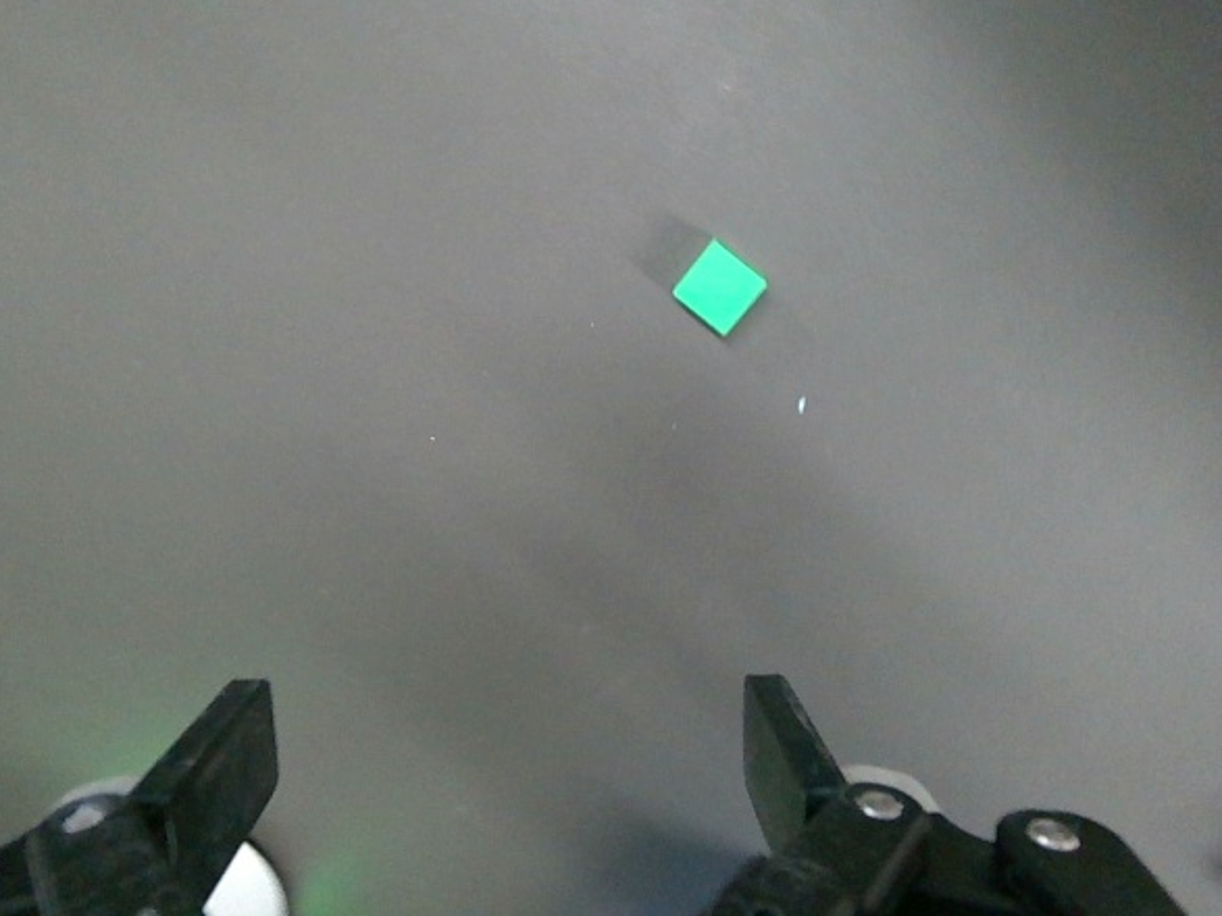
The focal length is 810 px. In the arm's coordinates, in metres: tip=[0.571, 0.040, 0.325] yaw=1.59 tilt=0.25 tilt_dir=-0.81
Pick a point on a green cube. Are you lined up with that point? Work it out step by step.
Green cube: at (719, 286)
Going straight down, the gripper lands at: (647, 389)
Gap right in the image ≈ 0.040 m
Gap up in the image ≈ 0.061 m
Image right, in the arm's axes = (cos(yaw), sin(yaw)) = (cos(1.59), sin(1.59)) = (-0.019, 1.000)
Image up, in the arm's axes = (-sin(yaw), cos(yaw)) = (-1.000, -0.019)
Move = gap right × image right + gap up × image up = 0.040 × (-0.019, 1.000) + 0.061 × (-1.000, -0.019) = (-0.062, 0.039) m
Target = tip + move = (0.571, 0.040) + (-0.062, 0.039) = (0.509, 0.079) m
Length of the move = √((-0.062)² + 0.039²) = 0.073 m
Lined up (within 0.02 m)? 0.073 ≥ 0.02, so no
